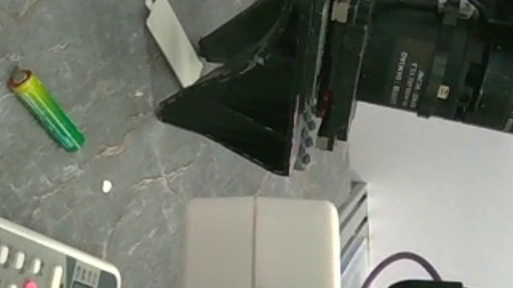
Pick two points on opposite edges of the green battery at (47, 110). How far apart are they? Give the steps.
Actual size ~ 4.3 cm
Edge pixels: (13, 71), (80, 148)
Size in the image = sqrt((80 - 13)**2 + (148 - 71)**2) = 102 px
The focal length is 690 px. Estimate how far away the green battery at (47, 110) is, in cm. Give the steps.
Distance = focal length * actual size / size in the image = 690 * 4.3 / 102 = 29.1 cm
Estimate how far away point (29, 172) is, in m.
0.283
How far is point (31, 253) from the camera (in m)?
0.261
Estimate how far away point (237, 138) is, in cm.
36.0
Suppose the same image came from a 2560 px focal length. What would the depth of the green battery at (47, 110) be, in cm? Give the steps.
Distance = focal length * actual size / size in the image = 2560 * 4.3 / 102 = 107.9 cm
